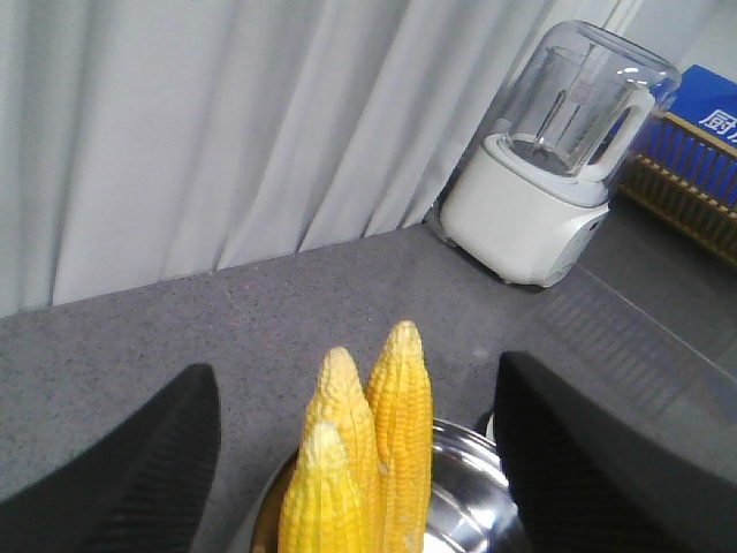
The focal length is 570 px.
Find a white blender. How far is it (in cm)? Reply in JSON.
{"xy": [525, 207], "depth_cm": 82.2}
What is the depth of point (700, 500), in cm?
6.8
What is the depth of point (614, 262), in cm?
112.5
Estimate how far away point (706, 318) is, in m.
1.062
